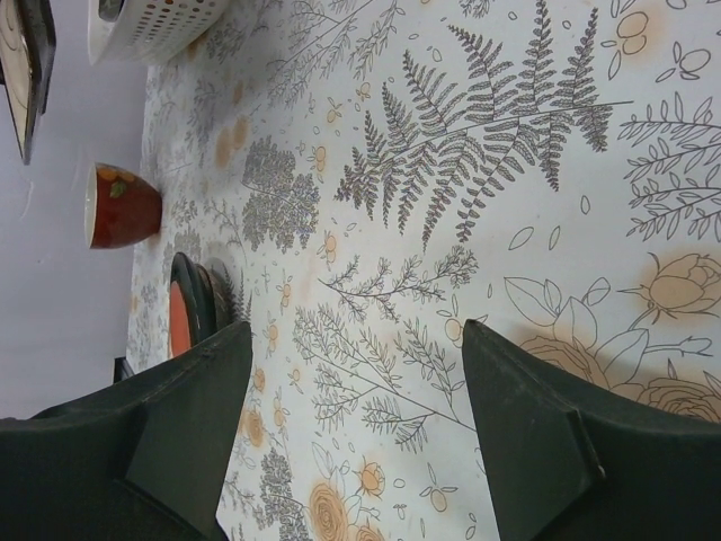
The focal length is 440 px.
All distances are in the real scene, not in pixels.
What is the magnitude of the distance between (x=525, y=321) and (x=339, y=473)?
152mm

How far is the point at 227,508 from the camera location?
1.260 ft

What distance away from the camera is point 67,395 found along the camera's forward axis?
2.459ft

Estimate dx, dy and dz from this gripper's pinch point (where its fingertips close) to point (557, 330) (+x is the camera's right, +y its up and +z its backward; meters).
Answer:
(0.071, 0.000, -0.007)

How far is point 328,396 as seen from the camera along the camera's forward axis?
10.48 inches

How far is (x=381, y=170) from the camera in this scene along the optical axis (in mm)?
235

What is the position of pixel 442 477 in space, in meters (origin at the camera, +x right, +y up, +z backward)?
(0.036, -0.089, -0.195)

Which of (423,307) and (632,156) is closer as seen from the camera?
(632,156)

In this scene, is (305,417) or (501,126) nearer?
(501,126)

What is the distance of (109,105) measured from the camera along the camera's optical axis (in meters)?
0.70

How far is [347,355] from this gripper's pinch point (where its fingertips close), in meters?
0.11

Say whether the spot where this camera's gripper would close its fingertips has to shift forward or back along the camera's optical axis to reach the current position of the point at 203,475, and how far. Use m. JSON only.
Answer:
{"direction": "back", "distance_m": 0.045}

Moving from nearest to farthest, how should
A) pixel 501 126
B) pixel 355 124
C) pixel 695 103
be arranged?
pixel 695 103
pixel 501 126
pixel 355 124

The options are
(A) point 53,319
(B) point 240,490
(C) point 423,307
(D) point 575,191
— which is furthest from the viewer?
(A) point 53,319

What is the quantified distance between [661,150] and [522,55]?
2.65 inches

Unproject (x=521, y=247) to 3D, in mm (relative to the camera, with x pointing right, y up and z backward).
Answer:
(61, 11, -168)

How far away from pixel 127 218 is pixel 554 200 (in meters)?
0.54

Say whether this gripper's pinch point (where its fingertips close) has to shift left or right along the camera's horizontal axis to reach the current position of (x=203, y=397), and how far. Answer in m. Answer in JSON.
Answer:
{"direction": "left", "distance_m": 0.036}

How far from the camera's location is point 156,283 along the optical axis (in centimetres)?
60.2

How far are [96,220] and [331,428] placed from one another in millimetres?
430

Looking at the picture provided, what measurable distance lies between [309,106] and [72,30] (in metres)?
0.59

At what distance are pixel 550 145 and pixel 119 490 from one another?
0.16 meters

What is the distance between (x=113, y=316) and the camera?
30.04 inches

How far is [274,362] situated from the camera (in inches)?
12.71

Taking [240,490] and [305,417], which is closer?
[305,417]

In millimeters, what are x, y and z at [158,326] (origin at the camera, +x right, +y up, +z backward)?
(-271, -68, -590)

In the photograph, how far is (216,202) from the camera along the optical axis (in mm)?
426
